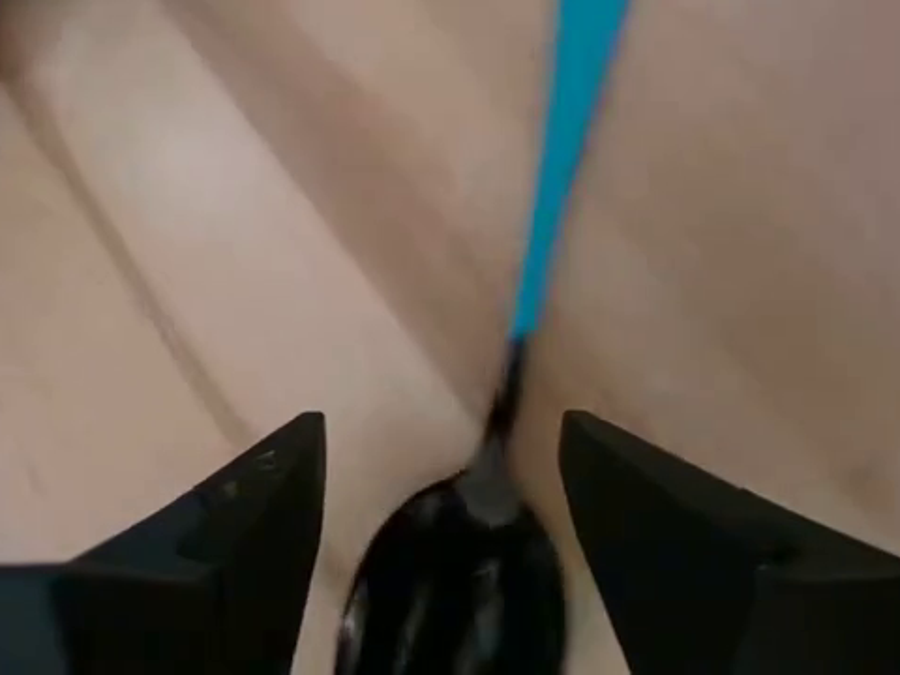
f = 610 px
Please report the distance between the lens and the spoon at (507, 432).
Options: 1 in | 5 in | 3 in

5 in

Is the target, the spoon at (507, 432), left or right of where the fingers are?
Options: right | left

right

